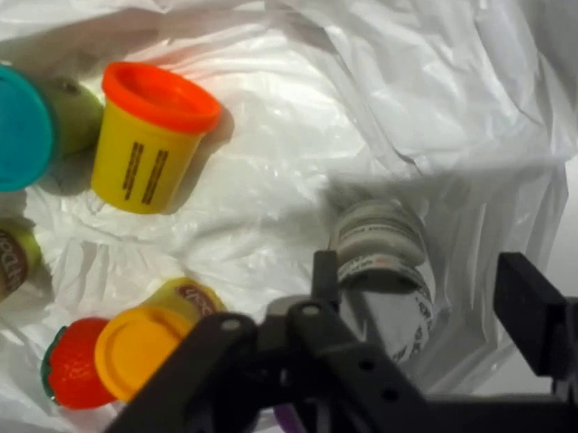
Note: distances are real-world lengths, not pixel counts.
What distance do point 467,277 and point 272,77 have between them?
0.422ft

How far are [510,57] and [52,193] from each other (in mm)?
220

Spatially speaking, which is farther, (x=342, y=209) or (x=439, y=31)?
(x=342, y=209)

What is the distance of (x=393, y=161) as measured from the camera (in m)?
0.236

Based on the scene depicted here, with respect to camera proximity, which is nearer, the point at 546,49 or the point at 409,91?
the point at 546,49

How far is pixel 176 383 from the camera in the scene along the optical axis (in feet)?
0.324

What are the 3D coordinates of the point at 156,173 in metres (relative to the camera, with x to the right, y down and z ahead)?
(-0.057, -0.019, 0.229)

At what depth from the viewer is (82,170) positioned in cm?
25.9

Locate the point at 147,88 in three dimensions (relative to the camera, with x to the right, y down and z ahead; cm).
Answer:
(-6.1, -5.5, 22.5)

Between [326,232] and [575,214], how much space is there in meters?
0.125

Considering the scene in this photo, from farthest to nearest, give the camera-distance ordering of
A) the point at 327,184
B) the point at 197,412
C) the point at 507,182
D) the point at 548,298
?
the point at 327,184
the point at 507,182
the point at 548,298
the point at 197,412

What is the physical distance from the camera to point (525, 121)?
0.175 m

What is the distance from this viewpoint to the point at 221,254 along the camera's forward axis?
0.263 meters

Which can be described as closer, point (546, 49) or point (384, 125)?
point (546, 49)

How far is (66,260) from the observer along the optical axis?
280mm

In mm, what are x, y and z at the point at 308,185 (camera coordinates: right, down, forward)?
(10, -15, 250)

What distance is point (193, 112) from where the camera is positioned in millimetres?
228

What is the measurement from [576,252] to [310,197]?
13.9 centimetres

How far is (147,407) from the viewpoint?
9.3 centimetres

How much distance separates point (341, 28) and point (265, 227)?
10.6 centimetres

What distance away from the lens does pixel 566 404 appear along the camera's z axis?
0.092 metres

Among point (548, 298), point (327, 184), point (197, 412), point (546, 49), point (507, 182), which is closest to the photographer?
point (197, 412)
